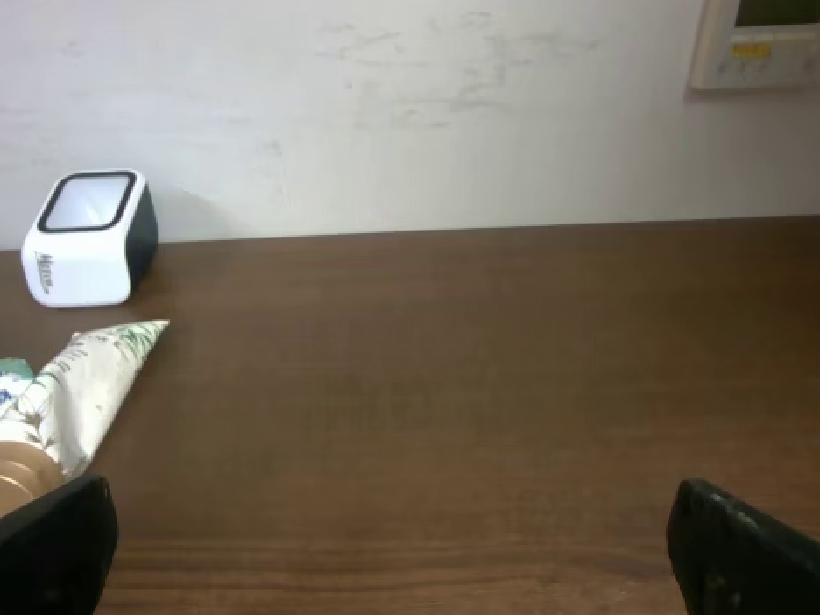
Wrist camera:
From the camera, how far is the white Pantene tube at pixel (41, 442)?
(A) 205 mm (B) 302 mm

(B)

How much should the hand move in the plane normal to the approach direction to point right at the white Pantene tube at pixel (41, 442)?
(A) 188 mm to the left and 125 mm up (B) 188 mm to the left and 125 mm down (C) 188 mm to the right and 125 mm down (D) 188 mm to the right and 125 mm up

(B)

